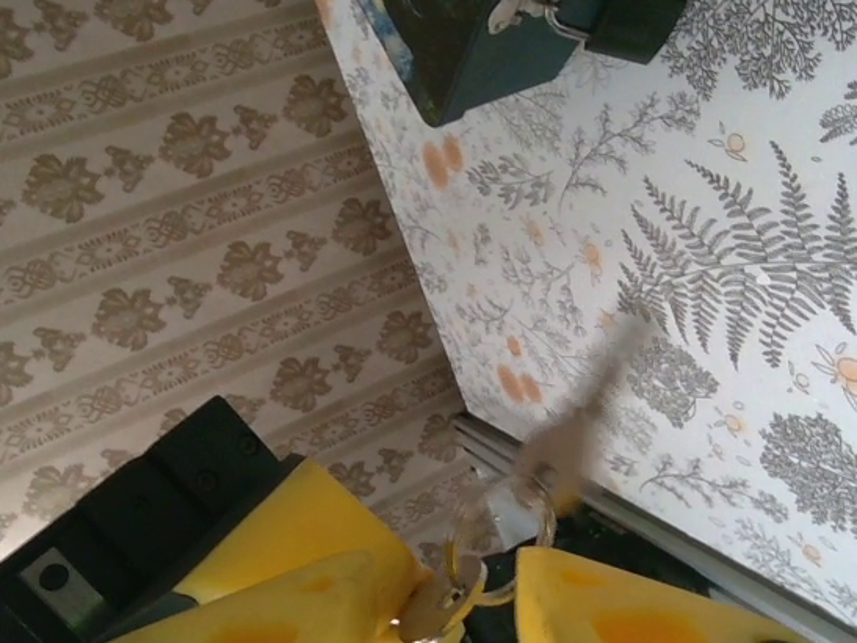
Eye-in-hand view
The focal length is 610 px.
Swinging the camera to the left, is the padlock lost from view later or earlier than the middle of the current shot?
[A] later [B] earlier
[B] earlier
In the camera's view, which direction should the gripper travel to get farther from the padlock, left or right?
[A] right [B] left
[B] left
